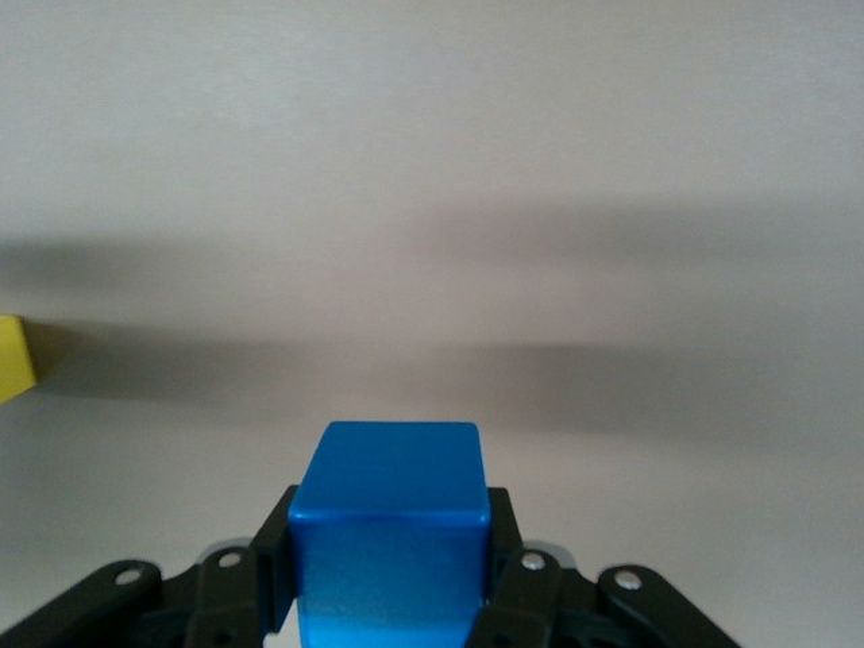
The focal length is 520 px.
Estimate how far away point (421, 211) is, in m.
0.29
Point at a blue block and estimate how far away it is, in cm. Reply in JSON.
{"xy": [388, 516], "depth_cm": 12.2}
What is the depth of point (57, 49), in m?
0.27
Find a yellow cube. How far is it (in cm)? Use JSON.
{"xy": [16, 365], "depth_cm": 32.9}
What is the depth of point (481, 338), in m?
0.31
